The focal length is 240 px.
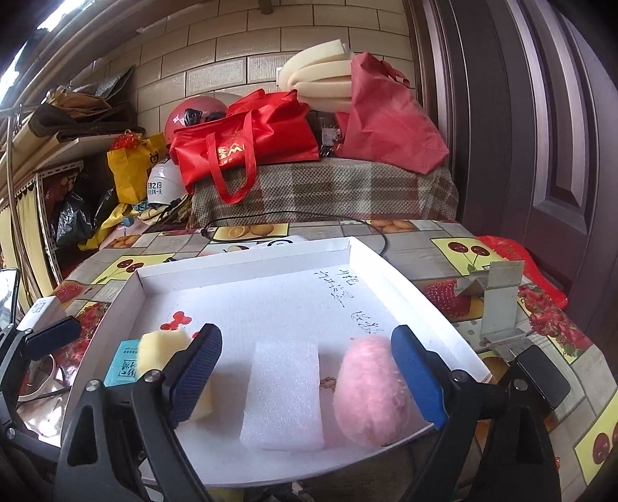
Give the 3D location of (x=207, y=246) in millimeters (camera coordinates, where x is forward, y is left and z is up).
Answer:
(431, 190, 30)

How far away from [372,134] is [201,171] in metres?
0.44

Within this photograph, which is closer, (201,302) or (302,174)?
(201,302)

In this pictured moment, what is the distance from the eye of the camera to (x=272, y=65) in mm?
686

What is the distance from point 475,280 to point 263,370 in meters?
0.23

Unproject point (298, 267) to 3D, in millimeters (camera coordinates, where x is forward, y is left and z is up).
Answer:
(311, 10, -8)

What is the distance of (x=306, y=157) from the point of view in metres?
0.58

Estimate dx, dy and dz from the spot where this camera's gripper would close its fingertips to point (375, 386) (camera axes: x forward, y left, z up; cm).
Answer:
(-1.2, -3.8, -3.4)

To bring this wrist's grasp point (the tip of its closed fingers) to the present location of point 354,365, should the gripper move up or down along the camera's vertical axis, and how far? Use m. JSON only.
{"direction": "down", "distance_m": 0.028}

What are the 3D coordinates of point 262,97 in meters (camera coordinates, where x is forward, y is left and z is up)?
(0.540, 0.121, 0.457)

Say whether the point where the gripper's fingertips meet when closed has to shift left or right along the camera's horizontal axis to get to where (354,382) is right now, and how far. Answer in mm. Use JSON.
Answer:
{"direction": "right", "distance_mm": 28}

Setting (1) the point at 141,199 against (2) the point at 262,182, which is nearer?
(2) the point at 262,182

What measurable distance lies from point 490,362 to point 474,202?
1.793 feet

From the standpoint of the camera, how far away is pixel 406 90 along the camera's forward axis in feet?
1.54

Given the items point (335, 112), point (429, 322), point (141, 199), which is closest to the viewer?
point (429, 322)

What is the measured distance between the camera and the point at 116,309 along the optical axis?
19.5cm

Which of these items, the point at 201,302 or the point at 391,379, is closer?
the point at 391,379

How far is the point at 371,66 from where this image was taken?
1.452 ft

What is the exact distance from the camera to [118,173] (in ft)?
1.98

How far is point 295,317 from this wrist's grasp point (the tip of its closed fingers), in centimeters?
11.1

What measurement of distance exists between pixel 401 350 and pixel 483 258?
0.34 meters

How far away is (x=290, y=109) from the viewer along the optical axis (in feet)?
1.69

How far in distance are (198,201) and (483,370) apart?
69.2cm

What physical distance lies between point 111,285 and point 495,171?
3.100ft

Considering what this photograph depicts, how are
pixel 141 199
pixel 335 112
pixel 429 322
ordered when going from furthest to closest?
pixel 141 199, pixel 335 112, pixel 429 322

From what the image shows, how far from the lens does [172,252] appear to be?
1.360ft

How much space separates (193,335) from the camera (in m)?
0.21
